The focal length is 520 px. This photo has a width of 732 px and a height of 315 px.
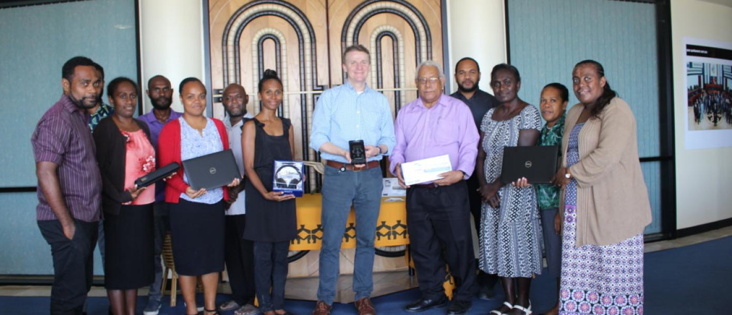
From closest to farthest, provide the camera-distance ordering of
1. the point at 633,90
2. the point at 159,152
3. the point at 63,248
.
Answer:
the point at 63,248, the point at 159,152, the point at 633,90

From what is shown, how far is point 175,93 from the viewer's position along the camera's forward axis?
4806 mm

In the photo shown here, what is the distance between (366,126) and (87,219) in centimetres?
172

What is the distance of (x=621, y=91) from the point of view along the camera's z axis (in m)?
6.07

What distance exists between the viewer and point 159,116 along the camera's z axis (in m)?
4.01

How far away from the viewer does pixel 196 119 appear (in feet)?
10.8

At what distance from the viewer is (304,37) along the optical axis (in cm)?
506

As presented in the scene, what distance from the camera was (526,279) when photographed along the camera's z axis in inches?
136

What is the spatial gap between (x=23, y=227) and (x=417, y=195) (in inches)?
162

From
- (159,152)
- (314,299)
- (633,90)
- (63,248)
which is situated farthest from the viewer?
(633,90)

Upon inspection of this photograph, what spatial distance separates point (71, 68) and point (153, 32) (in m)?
2.24

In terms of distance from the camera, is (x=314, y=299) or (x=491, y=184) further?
(x=314, y=299)

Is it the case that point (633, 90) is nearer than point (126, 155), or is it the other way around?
point (126, 155)

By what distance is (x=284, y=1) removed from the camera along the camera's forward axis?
5018mm

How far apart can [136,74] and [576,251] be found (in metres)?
4.25

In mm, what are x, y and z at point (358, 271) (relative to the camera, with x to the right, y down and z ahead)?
(-50, 793, 3627)

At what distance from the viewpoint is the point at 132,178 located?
3144 millimetres

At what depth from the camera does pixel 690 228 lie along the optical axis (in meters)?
6.36

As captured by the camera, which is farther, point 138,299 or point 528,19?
point 528,19

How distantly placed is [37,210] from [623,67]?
591cm

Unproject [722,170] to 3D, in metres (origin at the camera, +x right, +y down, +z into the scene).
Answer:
(4.64, 0.17, 6.80)

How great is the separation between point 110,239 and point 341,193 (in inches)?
55.8

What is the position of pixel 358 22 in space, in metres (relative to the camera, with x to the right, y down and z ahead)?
(-0.07, -1.31, 5.08)
